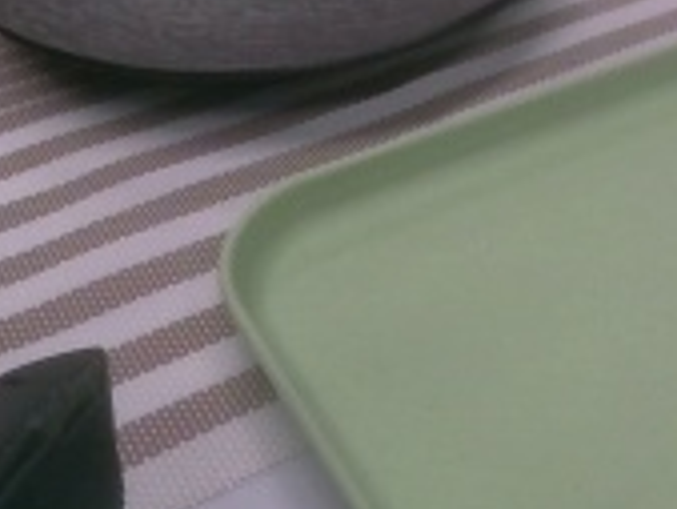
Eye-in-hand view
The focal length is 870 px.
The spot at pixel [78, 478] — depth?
approx. 84 mm

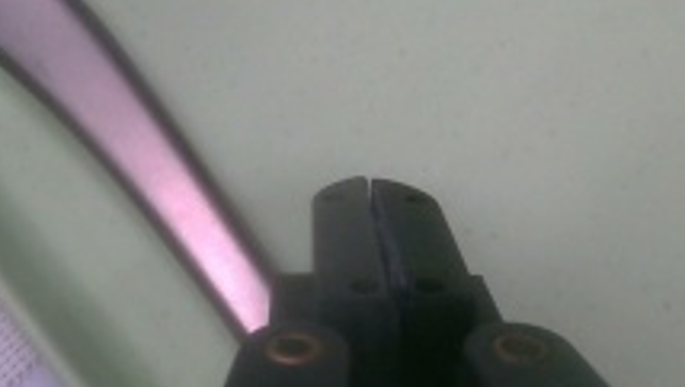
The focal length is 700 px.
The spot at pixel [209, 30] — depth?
approx. 123 mm

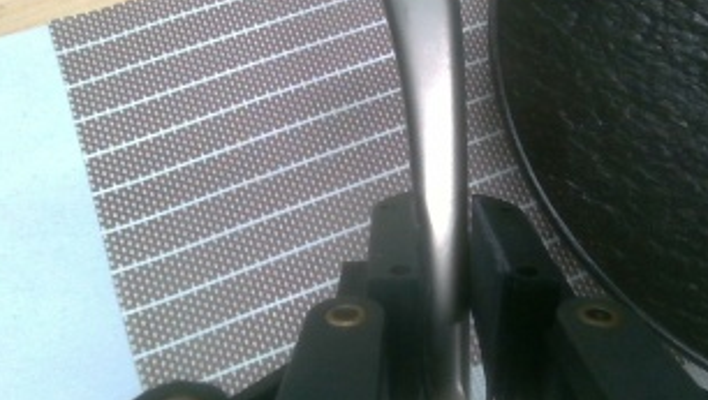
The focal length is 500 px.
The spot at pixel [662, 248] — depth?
approx. 131 mm

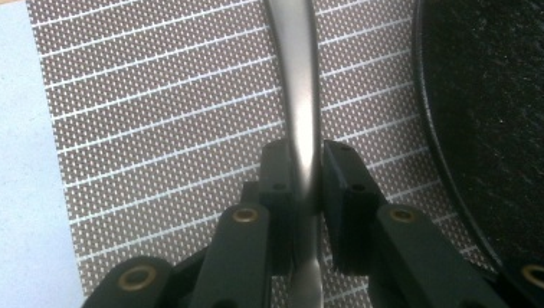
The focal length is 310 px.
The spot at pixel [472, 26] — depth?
approx. 104 mm

